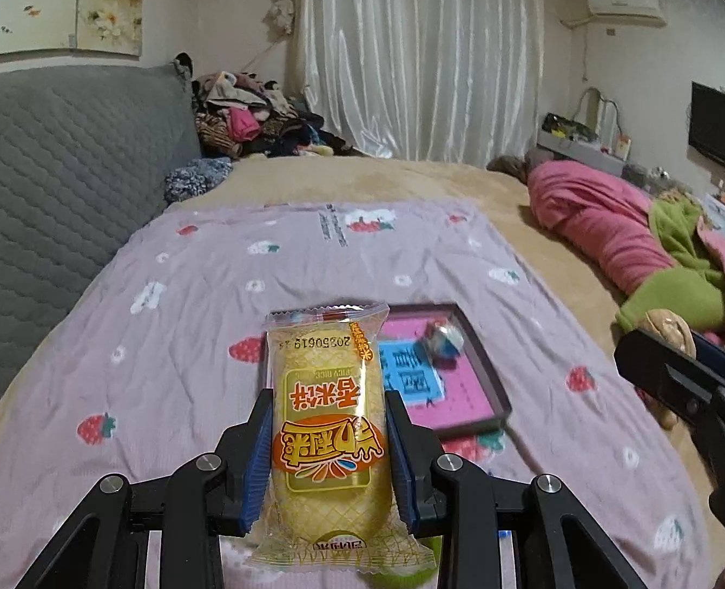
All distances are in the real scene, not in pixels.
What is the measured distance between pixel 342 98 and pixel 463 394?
238.0 centimetres

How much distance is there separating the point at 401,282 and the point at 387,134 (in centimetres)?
216.1

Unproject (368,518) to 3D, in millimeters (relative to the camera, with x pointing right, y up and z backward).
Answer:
(3, -67, -85)

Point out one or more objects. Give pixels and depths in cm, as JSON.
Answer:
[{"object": "yellow snack packet", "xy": [327, 427], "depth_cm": 9.7}, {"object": "lilac strawberry cloth", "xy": [165, 353], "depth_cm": 43.7}, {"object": "small wrapped candy", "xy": [445, 345], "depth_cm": 45.3}, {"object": "tray", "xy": [479, 368], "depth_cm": 45.6}]

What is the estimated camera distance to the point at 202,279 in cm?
59.2

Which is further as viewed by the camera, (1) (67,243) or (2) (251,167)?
(2) (251,167)

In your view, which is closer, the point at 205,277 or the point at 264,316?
the point at 264,316

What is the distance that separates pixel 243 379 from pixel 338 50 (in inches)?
98.13

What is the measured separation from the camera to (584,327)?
1.858 ft

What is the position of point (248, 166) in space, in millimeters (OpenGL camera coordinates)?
(-522, 608, -1424)

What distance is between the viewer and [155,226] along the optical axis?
77.8 centimetres

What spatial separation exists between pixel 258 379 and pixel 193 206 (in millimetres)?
804

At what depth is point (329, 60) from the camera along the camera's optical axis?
6.678 ft

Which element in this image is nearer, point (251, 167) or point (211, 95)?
point (251, 167)

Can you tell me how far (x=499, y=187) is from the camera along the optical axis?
1344 millimetres

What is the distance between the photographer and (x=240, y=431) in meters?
0.09

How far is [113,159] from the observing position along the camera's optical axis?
2.401 feet

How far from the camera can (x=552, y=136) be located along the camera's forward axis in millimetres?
2445
